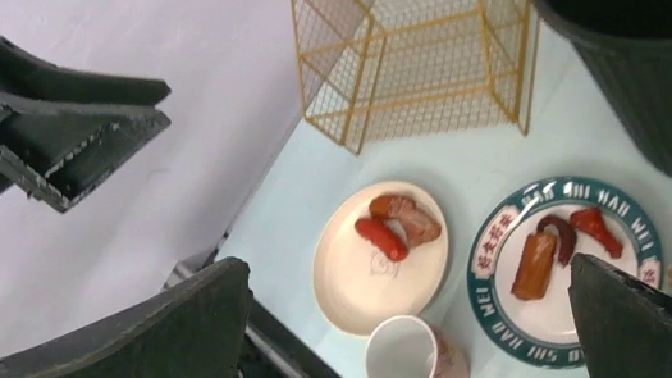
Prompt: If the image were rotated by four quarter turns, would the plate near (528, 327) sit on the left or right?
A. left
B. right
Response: B.

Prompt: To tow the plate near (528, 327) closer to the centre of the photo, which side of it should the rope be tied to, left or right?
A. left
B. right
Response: A.

